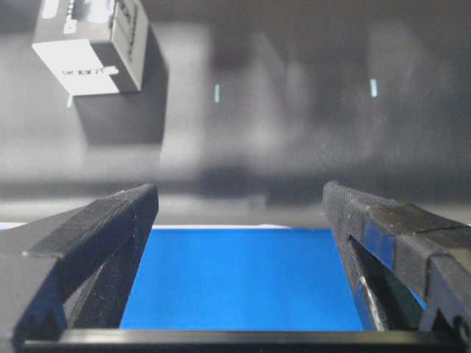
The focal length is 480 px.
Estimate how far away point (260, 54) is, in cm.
31.5
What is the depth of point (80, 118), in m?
0.313
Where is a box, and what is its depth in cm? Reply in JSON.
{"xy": [90, 42], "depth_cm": 26.7}
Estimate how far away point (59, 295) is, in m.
0.088
